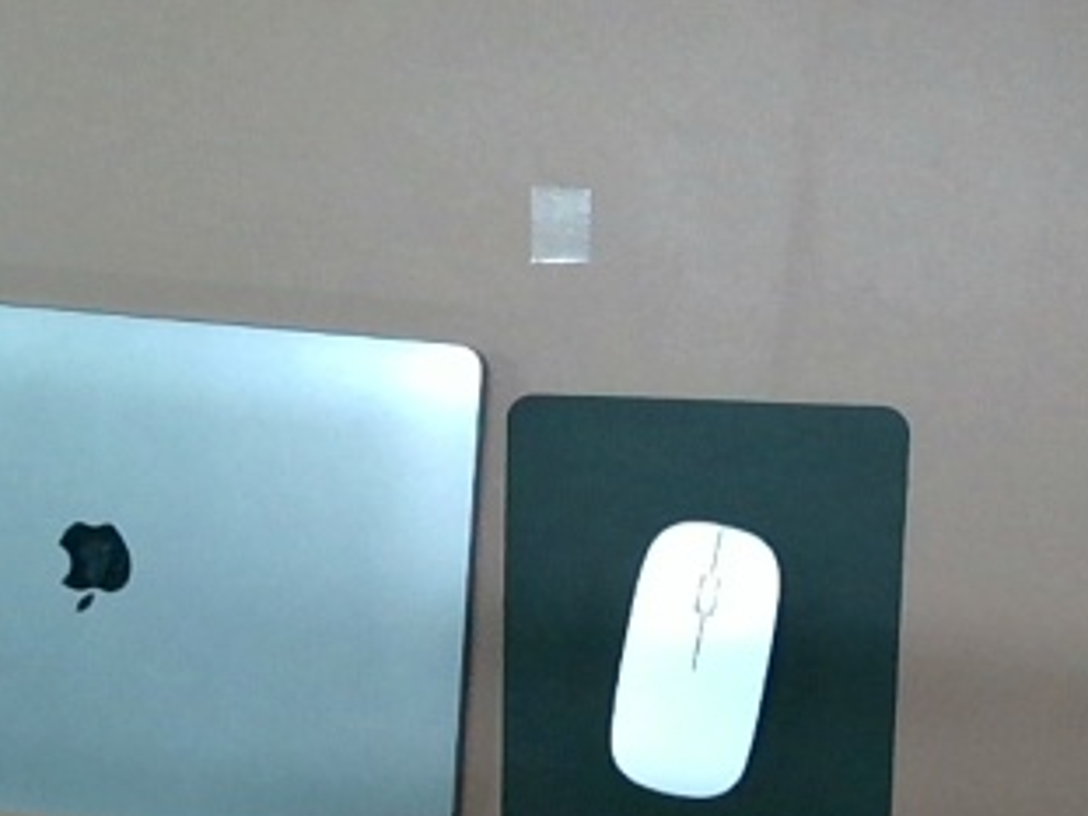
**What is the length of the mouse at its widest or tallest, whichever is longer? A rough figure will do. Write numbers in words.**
Eleven centimetres

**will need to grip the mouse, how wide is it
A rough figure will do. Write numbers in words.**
Six centimetres

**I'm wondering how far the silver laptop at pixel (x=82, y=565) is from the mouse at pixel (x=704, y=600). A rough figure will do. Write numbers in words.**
Twenty-six centimetres

